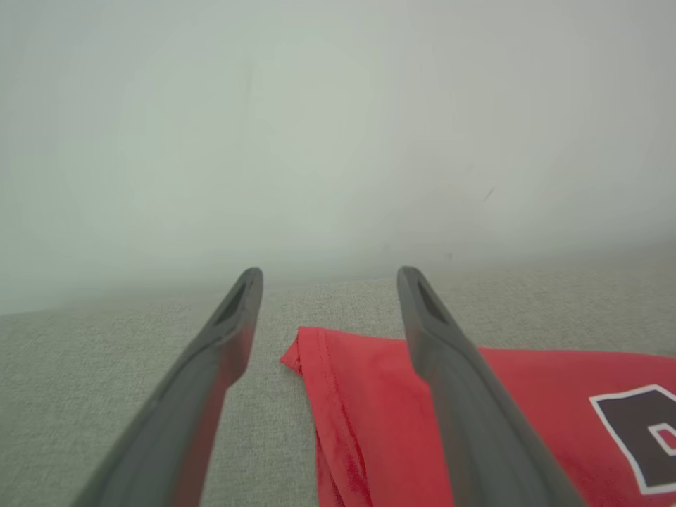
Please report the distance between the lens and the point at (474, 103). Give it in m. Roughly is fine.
0.35 m.
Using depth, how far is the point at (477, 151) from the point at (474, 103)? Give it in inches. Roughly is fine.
2 in
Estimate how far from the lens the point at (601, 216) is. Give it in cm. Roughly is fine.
That's 45 cm.
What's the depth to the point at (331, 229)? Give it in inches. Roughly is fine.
I'd estimate 16 in.
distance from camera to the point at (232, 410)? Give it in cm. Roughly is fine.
About 18 cm from the camera.
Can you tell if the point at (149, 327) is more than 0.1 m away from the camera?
Yes
